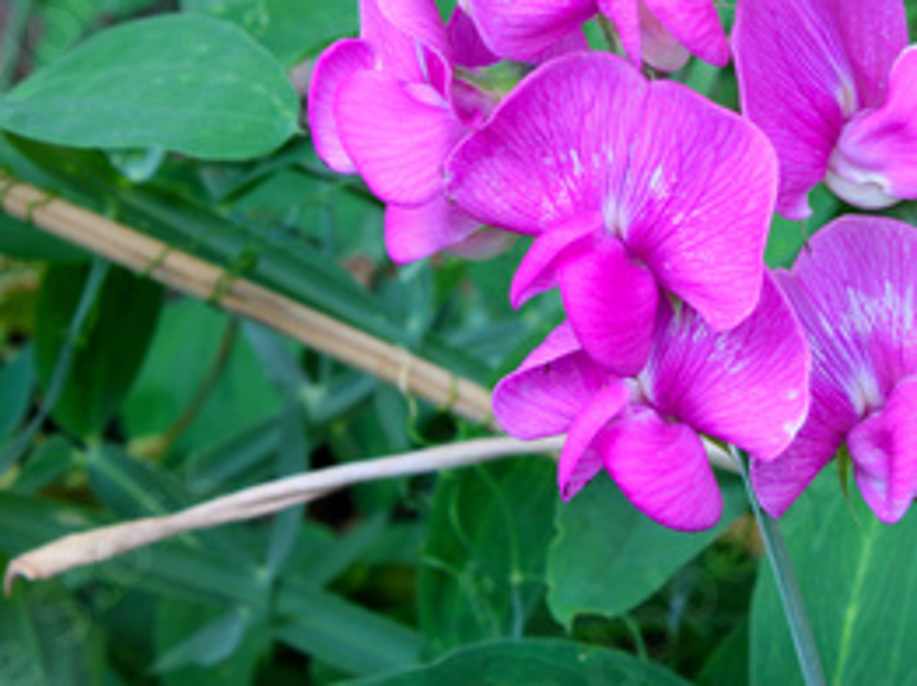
the pink sweet pea flower @ (x=621, y=201) est. width (mm): 28
